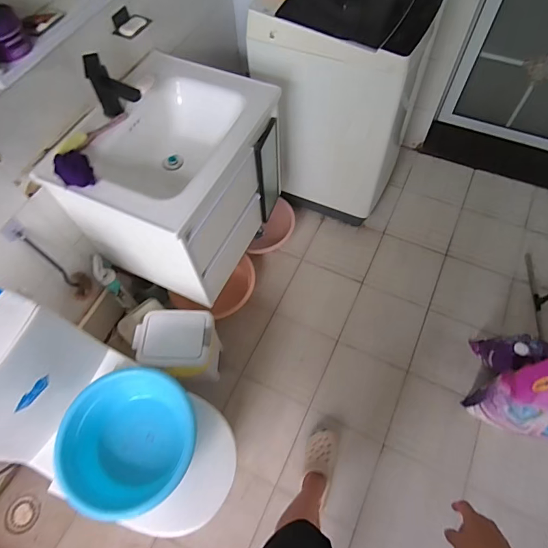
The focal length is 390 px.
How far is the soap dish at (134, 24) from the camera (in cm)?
113.3
